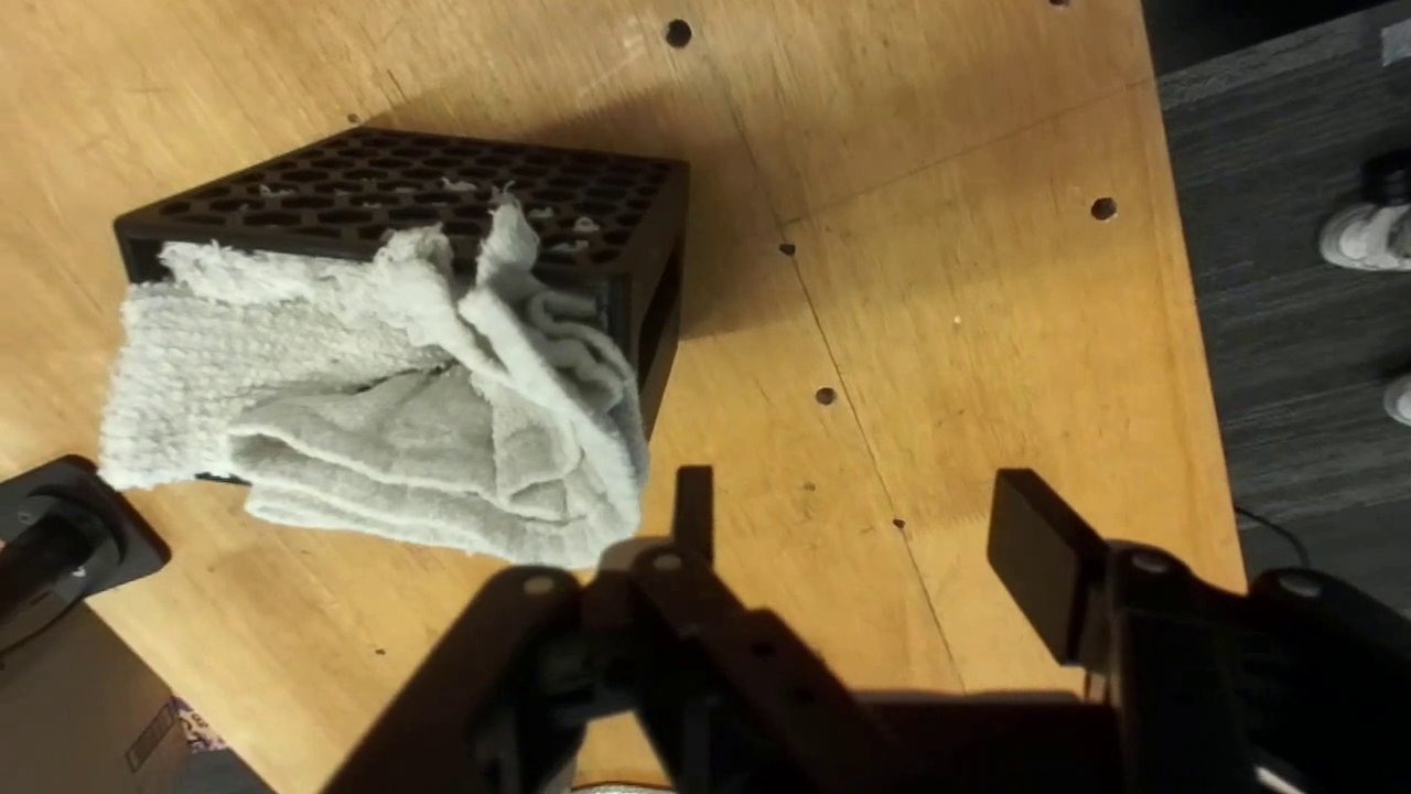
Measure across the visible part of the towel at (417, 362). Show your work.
Physical span: about 13.4 cm
Edges: (121, 313), (637, 400)
Apparent span = sqrt((637 - 121)^2 + (400 - 313)^2) = 523 px
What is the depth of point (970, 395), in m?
0.35
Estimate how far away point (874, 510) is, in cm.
38.8
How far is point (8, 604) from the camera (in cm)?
39.1
